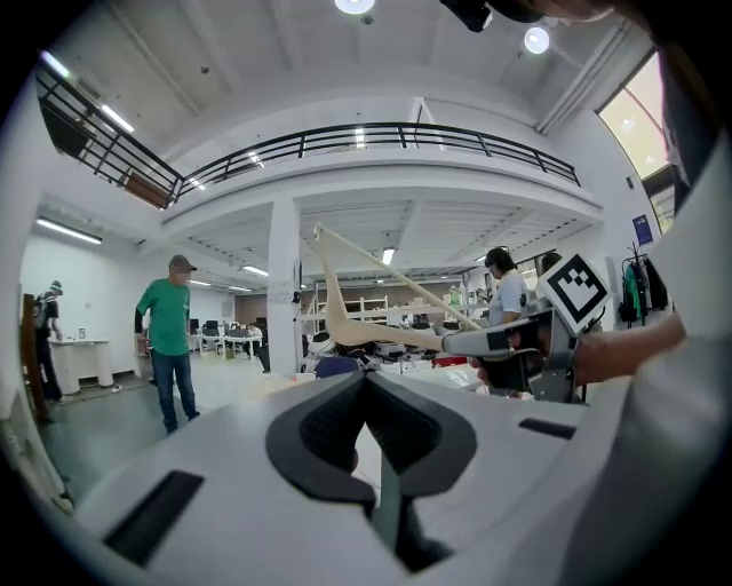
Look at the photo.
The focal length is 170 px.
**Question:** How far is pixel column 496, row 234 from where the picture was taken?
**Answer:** 2.93 meters

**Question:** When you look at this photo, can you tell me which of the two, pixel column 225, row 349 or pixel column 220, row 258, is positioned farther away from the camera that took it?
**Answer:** pixel column 225, row 349

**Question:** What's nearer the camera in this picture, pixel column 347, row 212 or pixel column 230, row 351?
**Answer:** pixel column 347, row 212

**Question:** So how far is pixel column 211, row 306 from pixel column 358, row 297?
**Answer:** 4.68 meters

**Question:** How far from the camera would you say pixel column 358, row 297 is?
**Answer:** 4.69 meters

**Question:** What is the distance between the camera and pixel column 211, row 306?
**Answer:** 4.35 meters

